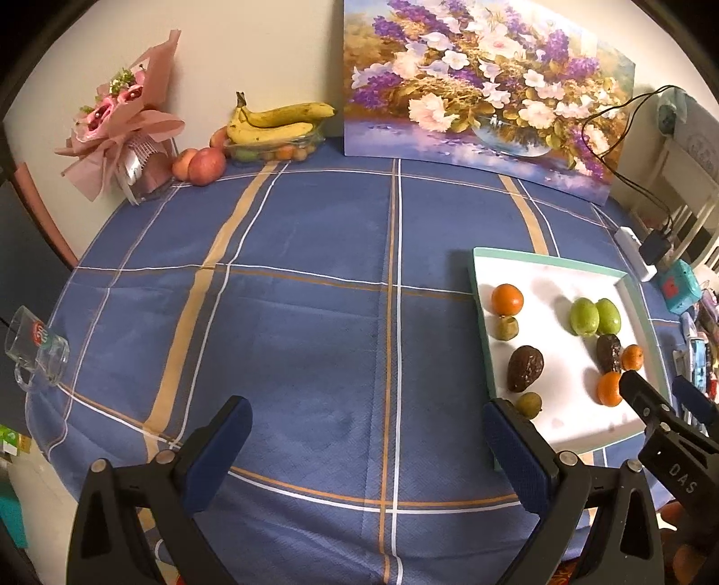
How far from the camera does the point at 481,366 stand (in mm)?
237

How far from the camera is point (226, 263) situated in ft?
0.975

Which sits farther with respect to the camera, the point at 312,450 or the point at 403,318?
the point at 403,318

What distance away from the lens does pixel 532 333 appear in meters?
0.252

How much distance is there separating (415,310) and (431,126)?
0.337 m

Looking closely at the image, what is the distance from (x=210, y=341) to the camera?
0.248 m

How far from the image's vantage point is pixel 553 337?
0.249 meters

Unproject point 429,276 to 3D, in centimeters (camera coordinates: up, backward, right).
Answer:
(4.4, -29.0, 7.1)

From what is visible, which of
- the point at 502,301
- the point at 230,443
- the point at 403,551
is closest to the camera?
the point at 230,443

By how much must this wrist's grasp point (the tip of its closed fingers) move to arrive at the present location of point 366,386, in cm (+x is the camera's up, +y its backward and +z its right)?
(-2.5, -9.9, 0.2)

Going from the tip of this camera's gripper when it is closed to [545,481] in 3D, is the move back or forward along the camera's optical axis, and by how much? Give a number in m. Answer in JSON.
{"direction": "back", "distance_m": 0.076}

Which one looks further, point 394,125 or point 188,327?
point 394,125

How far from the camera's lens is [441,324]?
10.23 inches

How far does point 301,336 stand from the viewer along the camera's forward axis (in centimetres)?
25.3

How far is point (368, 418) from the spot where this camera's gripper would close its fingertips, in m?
0.098

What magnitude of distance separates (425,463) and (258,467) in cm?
13.6

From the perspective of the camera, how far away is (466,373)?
0.770ft

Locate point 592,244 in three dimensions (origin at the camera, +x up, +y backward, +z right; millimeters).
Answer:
(119, -331, 380)

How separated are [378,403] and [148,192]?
0.578m

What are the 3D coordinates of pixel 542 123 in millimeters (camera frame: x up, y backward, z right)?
(343, -324, 318)

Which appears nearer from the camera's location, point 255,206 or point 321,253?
point 321,253

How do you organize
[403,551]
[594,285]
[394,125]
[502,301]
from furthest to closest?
[394,125], [594,285], [502,301], [403,551]

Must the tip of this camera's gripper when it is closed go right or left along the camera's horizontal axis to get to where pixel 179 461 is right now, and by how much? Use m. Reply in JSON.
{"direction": "left", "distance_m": 0.053}

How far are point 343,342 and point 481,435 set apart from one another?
14.9 cm

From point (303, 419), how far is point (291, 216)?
0.835 ft

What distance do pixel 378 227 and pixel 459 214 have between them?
0.389 feet

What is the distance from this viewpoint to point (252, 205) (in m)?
0.356
